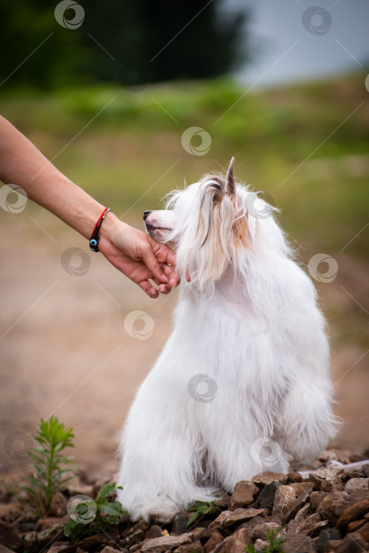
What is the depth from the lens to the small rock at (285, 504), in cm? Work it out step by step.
Edges: (291, 486), (274, 517)
Real size across the view ≈ 15.2 cm
Size in pixels = √((291 − 274)² + (517 − 486)²) = 35 px
Focal length ≈ 550 px
Depth = focal length × real size ÷ size in pixels = 550 × 15.2 ÷ 35 = 238.9 cm
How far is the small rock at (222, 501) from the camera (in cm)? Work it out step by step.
Edges: (215, 501), (230, 501)
Real size across the view ≈ 7.4 cm
Size in pixels = 230 − 215 = 15 px
Depth = focal length × real size ÷ size in pixels = 550 × 7.4 ÷ 15 = 271.3 cm
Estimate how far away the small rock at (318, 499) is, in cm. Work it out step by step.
Edges: (327, 492), (313, 511)
Real size across the view ≈ 9.7 cm
Size in pixels = √((327 − 313)² + (511 − 492)²) = 24 px
Depth = focal length × real size ÷ size in pixels = 550 × 9.7 ÷ 24 = 222.3 cm
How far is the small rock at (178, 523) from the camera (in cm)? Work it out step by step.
Edges: (180, 512), (178, 534)
Real size across the view ≈ 10.6 cm
Size in pixels = √((180 − 178)² + (534 − 512)²) = 22 px
Depth = focal length × real size ÷ size in pixels = 550 × 10.6 ÷ 22 = 265.0 cm
